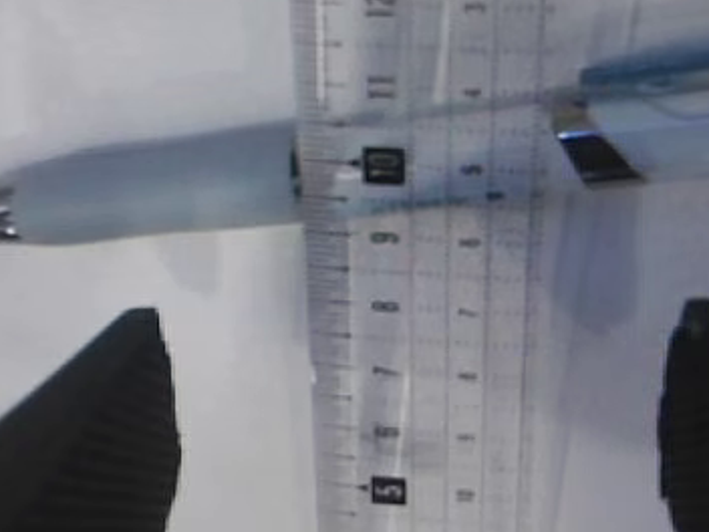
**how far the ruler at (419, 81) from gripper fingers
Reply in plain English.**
Measured at the fingertips, my distance to the ruler at (419, 81) is 31 mm.

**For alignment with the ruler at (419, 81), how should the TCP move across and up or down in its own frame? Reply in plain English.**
The sideways and vertical offset from the gripper's axis to the ruler at (419, 81) is 1 mm to the right and 28 mm up.

